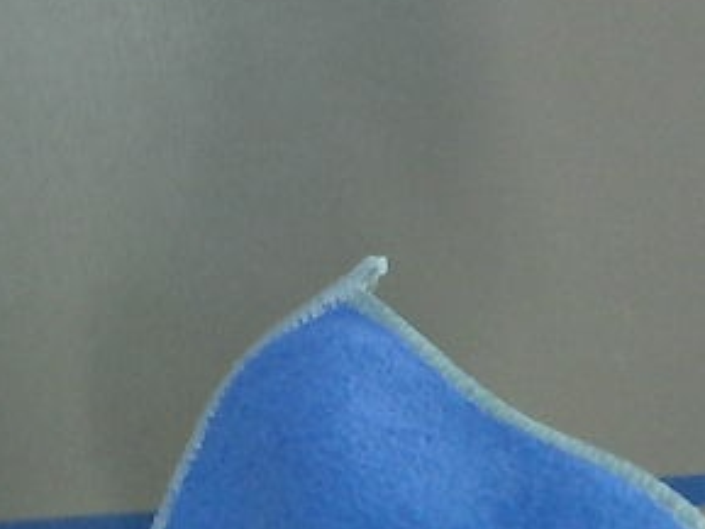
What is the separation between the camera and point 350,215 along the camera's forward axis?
0.393 metres

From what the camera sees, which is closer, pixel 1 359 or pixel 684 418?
pixel 1 359

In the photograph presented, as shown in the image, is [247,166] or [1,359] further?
[247,166]

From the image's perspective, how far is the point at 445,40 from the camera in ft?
1.350

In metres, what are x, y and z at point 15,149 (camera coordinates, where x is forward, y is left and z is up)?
(0.383, 0.116, 0.039)

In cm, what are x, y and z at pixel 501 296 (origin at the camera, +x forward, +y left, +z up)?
(39.4, -5.1, -1.1)

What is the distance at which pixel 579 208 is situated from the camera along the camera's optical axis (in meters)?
0.404

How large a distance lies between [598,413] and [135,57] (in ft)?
0.665

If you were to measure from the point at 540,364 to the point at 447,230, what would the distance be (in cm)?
5.6

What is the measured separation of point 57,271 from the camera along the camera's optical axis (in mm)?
375

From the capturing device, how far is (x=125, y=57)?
39.5cm

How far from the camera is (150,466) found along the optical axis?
36.5 cm

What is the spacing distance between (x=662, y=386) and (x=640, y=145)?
0.285ft

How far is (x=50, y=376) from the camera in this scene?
36.7 centimetres

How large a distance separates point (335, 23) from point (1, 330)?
0.160 metres

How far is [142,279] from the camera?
37.9 cm

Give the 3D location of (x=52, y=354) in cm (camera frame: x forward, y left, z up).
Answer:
(36.9, 10.0, -3.0)

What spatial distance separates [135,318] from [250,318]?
3.9cm

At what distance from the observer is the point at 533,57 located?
415 mm

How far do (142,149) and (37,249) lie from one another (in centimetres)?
5.0
